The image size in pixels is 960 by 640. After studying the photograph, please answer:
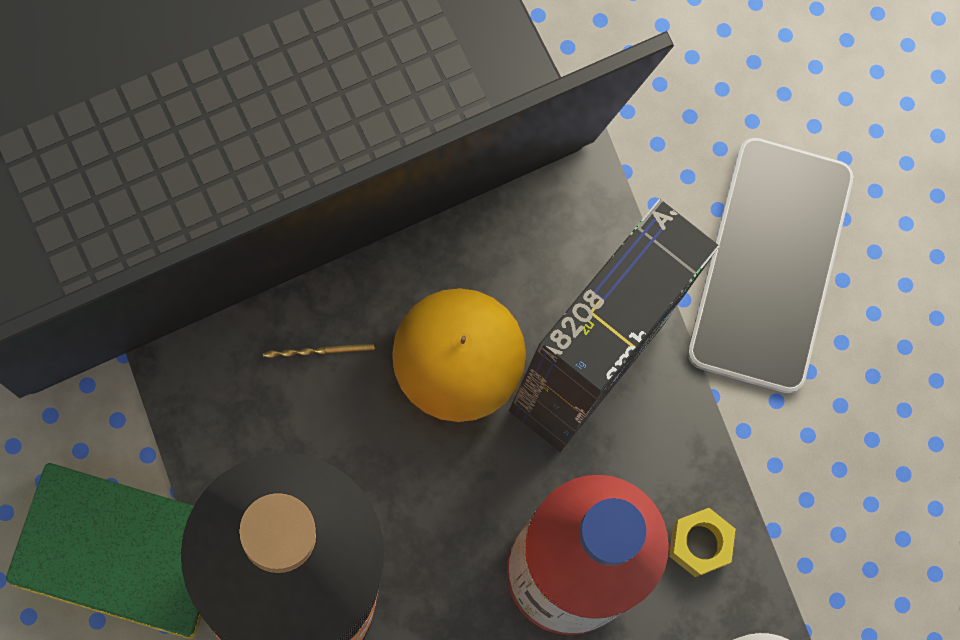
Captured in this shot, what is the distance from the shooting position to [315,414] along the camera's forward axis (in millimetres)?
1127

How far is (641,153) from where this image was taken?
1176 millimetres

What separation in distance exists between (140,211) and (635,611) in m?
0.35

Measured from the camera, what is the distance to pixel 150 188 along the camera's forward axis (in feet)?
3.73

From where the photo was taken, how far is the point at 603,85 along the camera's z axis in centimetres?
97.0

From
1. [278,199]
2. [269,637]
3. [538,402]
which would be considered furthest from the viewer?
[278,199]

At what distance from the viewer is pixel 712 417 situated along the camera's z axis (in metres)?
1.14

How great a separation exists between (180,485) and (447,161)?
262 millimetres

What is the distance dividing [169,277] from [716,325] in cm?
35.0

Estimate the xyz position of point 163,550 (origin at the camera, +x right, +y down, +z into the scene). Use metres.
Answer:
(-0.169, 0.123, 1.079)

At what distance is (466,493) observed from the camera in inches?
44.21

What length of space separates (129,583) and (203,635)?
53mm

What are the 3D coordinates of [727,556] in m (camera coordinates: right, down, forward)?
(0.136, 0.130, 1.108)

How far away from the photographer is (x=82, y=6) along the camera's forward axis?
1.16 metres

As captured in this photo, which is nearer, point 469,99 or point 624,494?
point 624,494

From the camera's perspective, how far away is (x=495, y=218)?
1160 millimetres

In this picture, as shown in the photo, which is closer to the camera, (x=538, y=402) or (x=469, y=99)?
(x=538, y=402)
